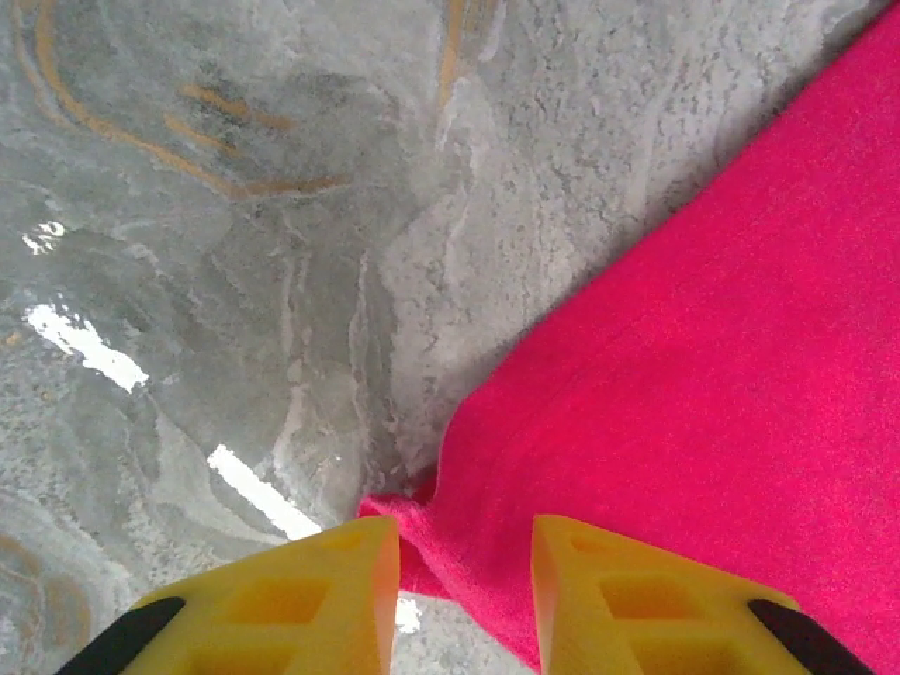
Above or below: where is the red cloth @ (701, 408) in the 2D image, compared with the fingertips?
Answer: In the 2D image, the red cloth @ (701, 408) is above the fingertips.
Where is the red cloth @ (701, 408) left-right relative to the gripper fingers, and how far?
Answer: 5.6 cm to the right, roughly.
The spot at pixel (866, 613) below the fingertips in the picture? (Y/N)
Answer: Y.
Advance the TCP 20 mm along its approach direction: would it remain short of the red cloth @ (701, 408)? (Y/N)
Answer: Y
